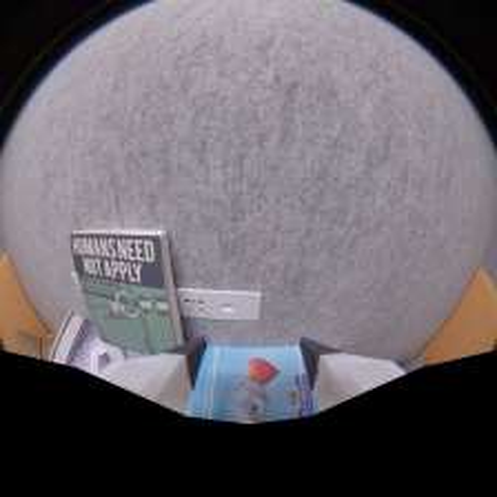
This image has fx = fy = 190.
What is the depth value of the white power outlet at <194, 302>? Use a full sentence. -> Judging by eye, the white power outlet at <194, 302> is 216 mm from the camera.
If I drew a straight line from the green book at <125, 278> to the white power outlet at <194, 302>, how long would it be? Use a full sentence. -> The real-world distance between the green book at <125, 278> and the white power outlet at <194, 302> is approximately 85 mm.
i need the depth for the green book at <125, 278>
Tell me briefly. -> The green book at <125, 278> sits 165 mm from the camera.
